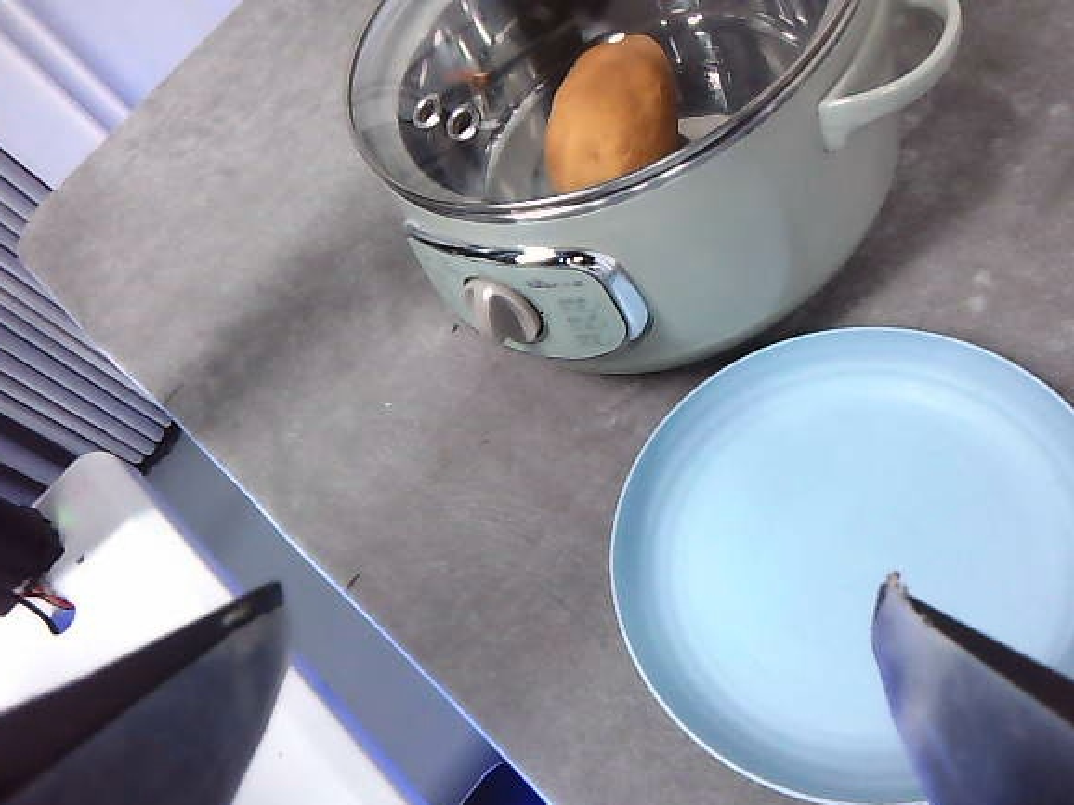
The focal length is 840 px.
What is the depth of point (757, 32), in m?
0.426
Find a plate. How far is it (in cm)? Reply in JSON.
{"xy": [868, 484], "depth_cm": 36.3}
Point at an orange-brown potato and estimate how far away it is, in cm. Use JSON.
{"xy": [612, 112], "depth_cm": 37.8}
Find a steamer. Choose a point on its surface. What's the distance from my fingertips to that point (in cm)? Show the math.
Where the fingertips would meet: at (584, 605), depth ≈ 13.4 cm
Steamer: at (757, 224), depth ≈ 33.8 cm
Forward = object depth - fingertip depth = 33.8 - 13.4 = 20.4 cm
Right of the fingertips ≈ 6.9 cm
Down from the fingertips ≈ -11.4 cm
Distance = √(forward² + right² + down²) = √(20.4² + 6.9² + (-11.4)²) = 24.4 cm
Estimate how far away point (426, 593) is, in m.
0.421
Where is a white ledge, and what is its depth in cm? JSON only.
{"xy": [201, 560], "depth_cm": 48.8}
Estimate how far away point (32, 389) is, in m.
1.391
